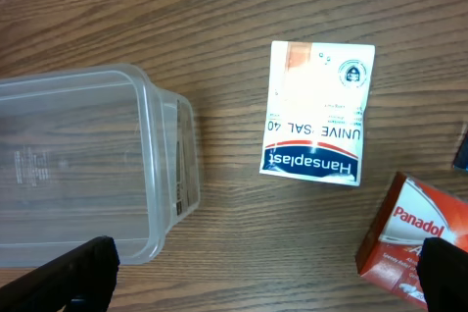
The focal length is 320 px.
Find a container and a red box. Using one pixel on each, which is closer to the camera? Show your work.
Container: pixel (82, 174), depth ≈ 32.8 cm
Red box: pixel (421, 213), depth ≈ 23.9 cm
Depths: 23.9 < 32.8
Closer to the camera: red box
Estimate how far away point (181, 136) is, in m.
0.26
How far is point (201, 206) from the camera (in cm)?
30.5
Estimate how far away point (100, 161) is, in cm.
32.4
